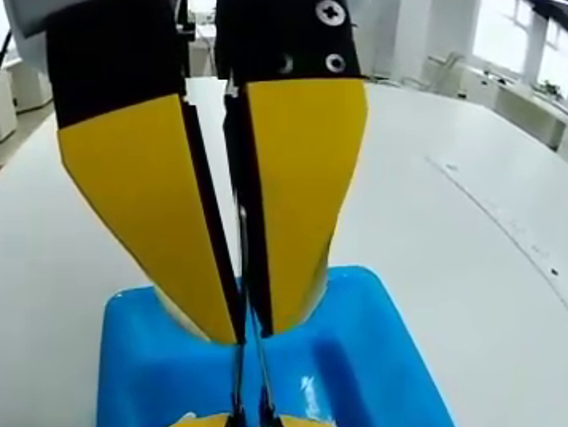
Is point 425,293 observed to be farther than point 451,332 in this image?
Yes

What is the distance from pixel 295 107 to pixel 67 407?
0.565 feet

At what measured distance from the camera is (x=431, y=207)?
31.9 cm

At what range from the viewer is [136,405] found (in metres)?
0.118

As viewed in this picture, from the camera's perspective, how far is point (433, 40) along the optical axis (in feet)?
10.951

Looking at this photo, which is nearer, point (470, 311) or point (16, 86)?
point (470, 311)

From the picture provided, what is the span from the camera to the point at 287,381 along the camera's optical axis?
0.153 metres

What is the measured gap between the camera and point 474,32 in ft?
11.374

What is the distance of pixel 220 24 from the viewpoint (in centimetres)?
5.3

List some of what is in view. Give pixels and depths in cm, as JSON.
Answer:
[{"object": "container", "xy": [382, 370], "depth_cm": 13.1}]

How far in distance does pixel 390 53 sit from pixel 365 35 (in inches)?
16.27

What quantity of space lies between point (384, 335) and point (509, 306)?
0.519 ft

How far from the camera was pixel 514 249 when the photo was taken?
0.919 feet

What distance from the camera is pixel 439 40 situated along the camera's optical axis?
336.4cm

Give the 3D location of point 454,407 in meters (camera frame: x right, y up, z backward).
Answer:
(0.097, -0.102, -0.147)

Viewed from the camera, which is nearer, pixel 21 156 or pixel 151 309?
pixel 151 309

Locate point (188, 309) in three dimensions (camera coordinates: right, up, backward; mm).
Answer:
(-17, -17, -57)

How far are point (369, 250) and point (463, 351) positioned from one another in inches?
4.08
